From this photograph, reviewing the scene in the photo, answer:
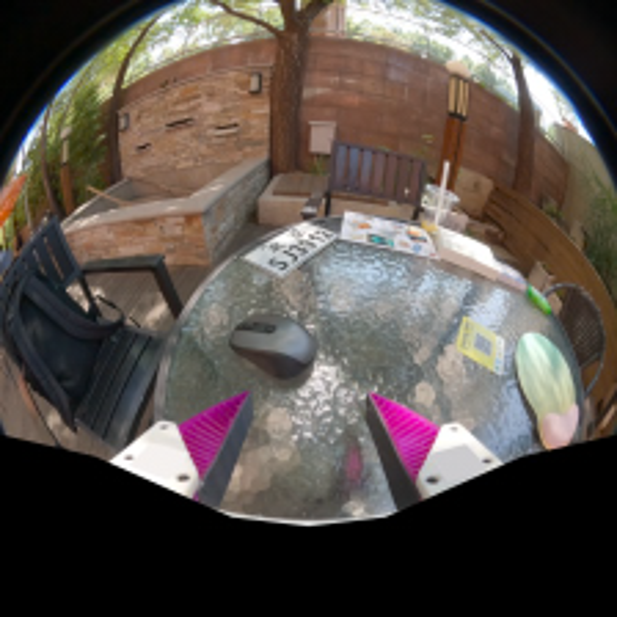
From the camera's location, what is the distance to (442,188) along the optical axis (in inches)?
18.11

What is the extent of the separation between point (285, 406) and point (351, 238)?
350 millimetres

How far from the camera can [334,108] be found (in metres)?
2.276

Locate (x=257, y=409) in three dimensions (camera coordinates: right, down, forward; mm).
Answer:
(-49, 97, 213)

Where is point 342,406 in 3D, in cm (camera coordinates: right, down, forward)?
(3.3, 9.7, 22.1)

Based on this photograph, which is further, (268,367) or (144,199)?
(144,199)

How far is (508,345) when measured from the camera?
0.281m

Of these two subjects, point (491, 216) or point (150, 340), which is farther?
point (491, 216)

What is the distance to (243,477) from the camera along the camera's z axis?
0.163 metres

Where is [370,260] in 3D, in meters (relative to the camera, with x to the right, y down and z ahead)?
(0.107, -0.083, 0.407)

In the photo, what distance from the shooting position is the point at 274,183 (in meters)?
2.279

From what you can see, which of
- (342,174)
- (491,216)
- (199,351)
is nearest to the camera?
(199,351)

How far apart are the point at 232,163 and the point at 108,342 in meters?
2.924

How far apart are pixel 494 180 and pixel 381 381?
13.251ft

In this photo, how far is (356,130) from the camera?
8.154ft

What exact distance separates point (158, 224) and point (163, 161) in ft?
7.318

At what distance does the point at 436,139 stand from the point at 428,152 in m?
0.280

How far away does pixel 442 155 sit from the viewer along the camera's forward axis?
64.27 inches

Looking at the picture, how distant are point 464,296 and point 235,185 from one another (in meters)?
1.922

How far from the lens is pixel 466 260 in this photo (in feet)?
1.361

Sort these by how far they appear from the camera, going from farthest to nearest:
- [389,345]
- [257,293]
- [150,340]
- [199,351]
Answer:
[150,340]
[257,293]
[389,345]
[199,351]

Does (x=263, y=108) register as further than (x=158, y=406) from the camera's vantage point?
Yes

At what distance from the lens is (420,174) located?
95.1 centimetres
